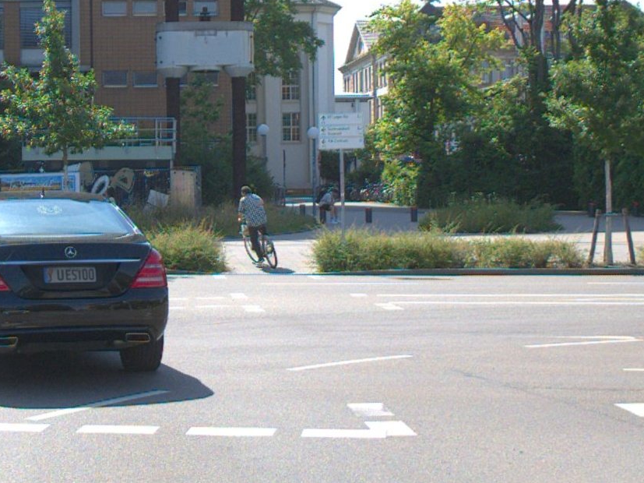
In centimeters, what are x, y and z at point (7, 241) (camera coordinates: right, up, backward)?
(-232, -1, -910)

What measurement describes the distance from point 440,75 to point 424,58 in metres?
1.19

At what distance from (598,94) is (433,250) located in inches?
183

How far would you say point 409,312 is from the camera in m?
17.0

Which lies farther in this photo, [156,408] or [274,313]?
[274,313]

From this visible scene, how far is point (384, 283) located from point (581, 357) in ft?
41.1

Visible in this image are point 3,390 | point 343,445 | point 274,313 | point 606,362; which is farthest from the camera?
point 274,313

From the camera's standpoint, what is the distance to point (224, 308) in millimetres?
17993

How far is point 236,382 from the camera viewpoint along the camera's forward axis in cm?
997

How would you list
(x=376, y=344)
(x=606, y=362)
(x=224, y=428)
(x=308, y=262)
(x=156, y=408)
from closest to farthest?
1. (x=224, y=428)
2. (x=156, y=408)
3. (x=606, y=362)
4. (x=376, y=344)
5. (x=308, y=262)

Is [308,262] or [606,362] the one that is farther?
[308,262]

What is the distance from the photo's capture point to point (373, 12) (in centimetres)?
6635

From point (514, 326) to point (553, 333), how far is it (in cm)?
97

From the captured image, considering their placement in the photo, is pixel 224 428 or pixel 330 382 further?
pixel 330 382

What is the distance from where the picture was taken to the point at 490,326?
48.5ft

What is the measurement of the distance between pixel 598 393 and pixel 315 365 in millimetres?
2572

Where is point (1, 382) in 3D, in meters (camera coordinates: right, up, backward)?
(-2.61, -1.10, -10.12)

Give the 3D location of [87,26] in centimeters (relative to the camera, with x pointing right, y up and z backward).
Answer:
(-1241, 1091, -6565)

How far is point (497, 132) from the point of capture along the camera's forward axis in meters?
60.0

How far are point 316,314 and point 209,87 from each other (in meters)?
38.5

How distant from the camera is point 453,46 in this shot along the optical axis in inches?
2691

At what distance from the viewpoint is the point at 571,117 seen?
27833mm

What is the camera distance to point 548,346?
12.6 m
